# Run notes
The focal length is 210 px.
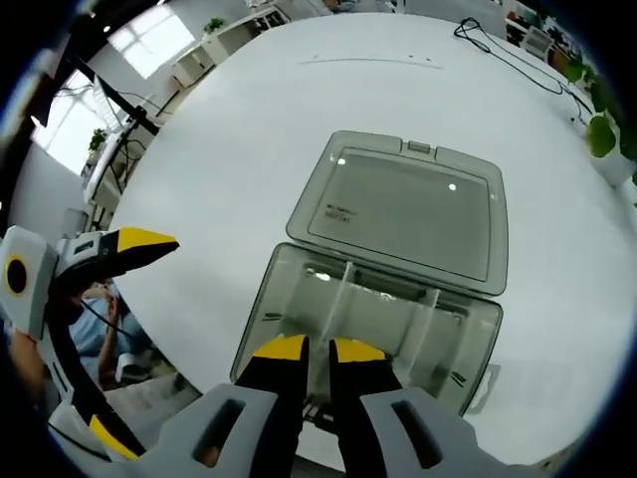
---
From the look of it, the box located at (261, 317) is 14.0 centimeters from the camera.
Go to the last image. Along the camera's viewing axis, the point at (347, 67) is 26.8 centimeters out.
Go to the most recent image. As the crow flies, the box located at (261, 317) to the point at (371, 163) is 15.1 centimeters.
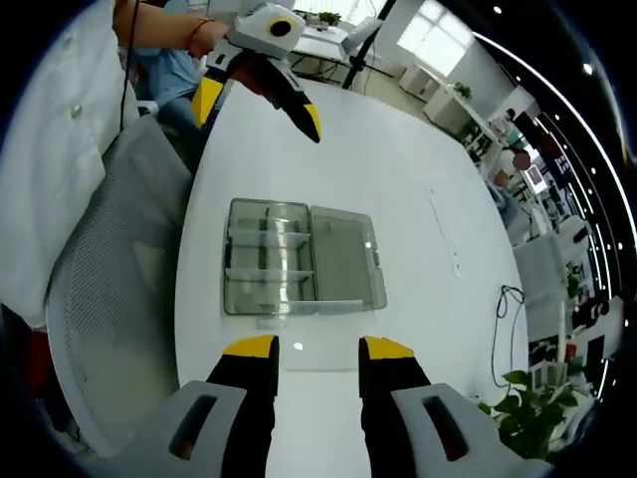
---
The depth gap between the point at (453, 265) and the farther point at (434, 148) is 24.9 centimeters.
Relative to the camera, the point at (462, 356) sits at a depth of 35.2 centimeters.
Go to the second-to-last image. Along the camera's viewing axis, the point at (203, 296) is 20.4 centimeters out.
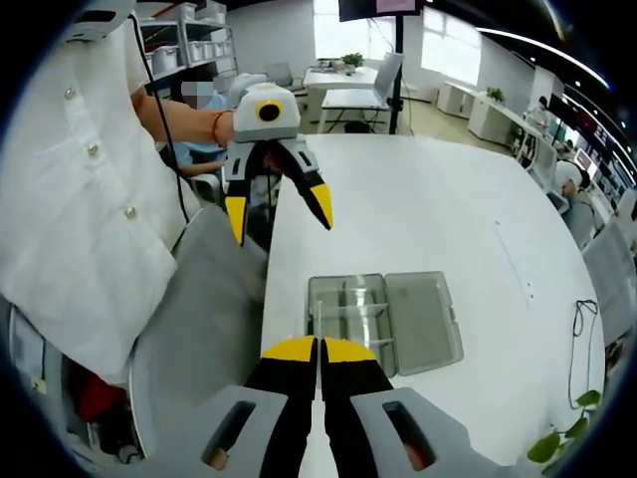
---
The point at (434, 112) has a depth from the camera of 317.6 centimeters.
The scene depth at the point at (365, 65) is 292.1 centimeters.
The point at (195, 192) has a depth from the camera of 113.4 centimeters.
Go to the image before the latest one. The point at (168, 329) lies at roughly 22.3 centimeters from the camera.
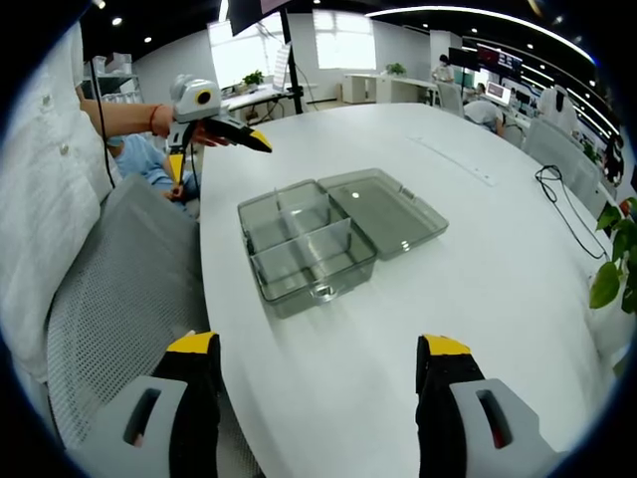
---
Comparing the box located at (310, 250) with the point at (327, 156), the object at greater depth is the point at (327, 156).
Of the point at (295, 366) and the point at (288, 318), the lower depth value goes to the point at (295, 366).
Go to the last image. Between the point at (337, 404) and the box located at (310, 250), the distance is 16.0 centimeters.
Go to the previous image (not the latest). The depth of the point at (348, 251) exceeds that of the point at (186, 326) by 17.5 centimeters.
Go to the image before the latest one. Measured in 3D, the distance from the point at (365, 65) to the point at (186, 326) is 460.9 centimeters.
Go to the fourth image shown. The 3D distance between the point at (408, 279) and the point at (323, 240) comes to 10.6 centimeters.
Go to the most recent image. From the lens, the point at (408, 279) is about 22.1 centimeters away.
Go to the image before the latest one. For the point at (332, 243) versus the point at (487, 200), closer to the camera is the point at (332, 243).
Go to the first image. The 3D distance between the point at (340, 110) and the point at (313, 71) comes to 15.8 centimeters.
